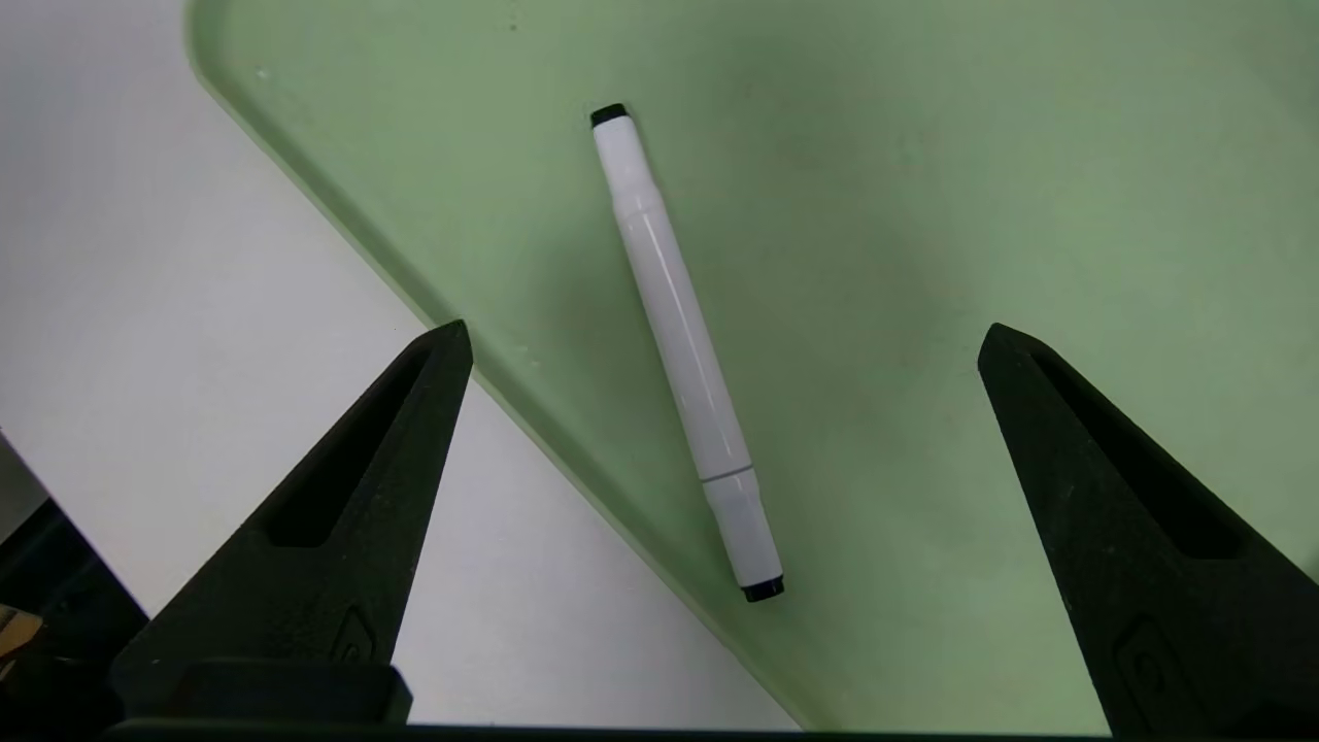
> Jaw opening for the marker? Tell me briefly.
Looks like 1.6 centimetres.
> how far away is the marker from the camera in this shot
Tell me briefly.
It's 19.5 centimetres away.
> I'm curious how long the marker is. Tell me briefly.
It's about 15.3 centimetres long.
